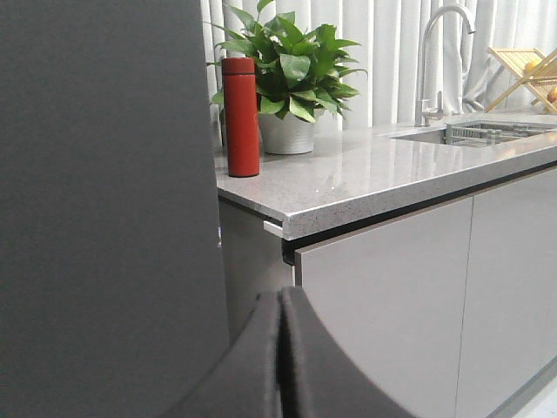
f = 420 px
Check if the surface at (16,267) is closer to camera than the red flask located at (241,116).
Yep.
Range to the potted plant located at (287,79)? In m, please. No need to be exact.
1.00m.
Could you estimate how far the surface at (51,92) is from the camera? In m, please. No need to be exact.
0.41m.
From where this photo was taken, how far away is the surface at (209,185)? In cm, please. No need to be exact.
53cm.
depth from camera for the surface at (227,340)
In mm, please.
598mm.
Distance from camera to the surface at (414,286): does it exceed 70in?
Nope.
